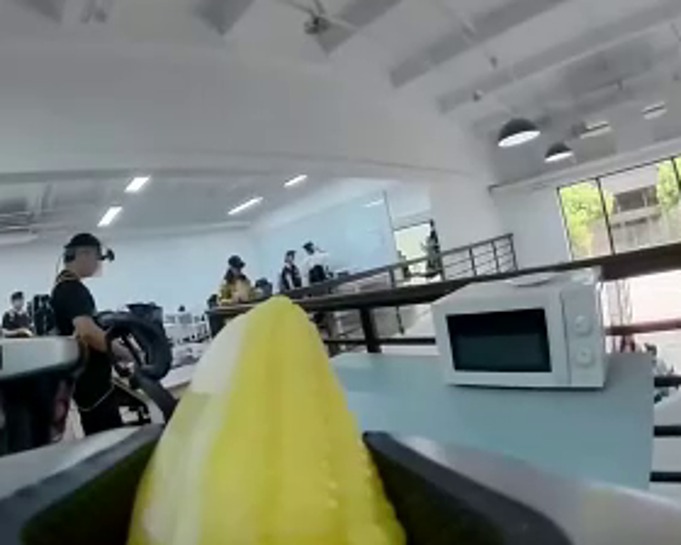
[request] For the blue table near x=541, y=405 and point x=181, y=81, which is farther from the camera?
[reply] point x=181, y=81
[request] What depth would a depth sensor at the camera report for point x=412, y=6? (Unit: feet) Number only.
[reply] 11.5
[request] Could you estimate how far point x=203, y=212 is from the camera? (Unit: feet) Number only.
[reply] 19.9
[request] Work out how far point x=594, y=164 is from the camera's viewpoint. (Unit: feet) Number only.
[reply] 20.9
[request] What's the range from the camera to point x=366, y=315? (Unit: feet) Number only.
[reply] 5.7
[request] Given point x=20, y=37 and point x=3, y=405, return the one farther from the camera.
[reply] point x=20, y=37
